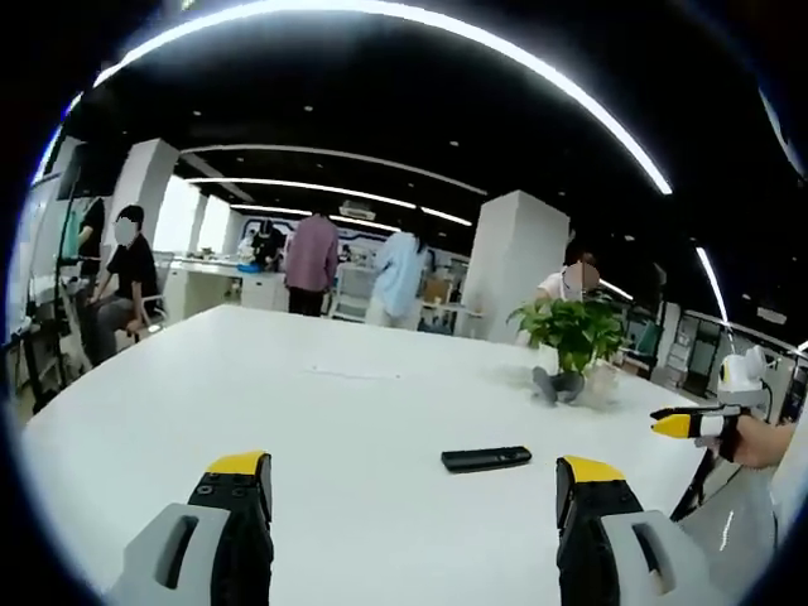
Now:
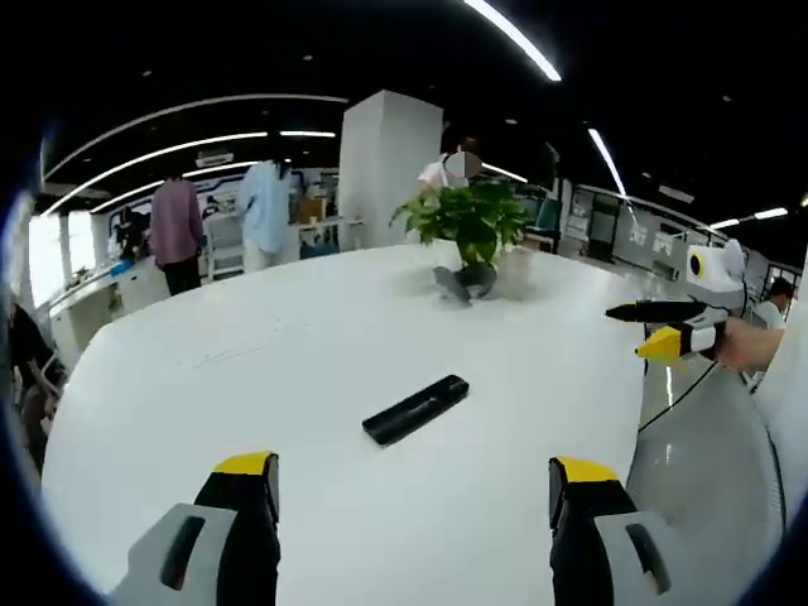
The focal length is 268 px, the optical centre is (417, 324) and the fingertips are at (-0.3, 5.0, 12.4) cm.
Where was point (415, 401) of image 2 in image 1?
[489, 453]
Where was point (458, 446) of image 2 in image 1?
[509, 493]
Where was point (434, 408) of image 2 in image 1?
[502, 463]
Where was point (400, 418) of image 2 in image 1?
[473, 460]
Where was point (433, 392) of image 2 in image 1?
[504, 452]
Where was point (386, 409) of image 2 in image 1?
[466, 450]
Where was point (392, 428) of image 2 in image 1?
[466, 464]
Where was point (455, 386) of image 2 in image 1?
[521, 455]
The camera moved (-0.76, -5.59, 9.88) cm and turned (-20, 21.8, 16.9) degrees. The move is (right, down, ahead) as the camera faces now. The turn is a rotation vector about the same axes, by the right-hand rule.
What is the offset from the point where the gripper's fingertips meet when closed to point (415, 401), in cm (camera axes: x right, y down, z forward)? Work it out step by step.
Match in image 1: (489, 453)
Lens distortion: too large to triangulate
Depth ~ 32.1 cm
Right of the camera ~ -0.2 cm
Down from the camera ~ 9.6 cm
From the fingertips = (right, down, depth) - fingertips = (-0.2, 9.6, 32.1) - (-0.3, 5.0, 12.4) = (0.1, 4.6, 19.7) cm
Between the fingers? no
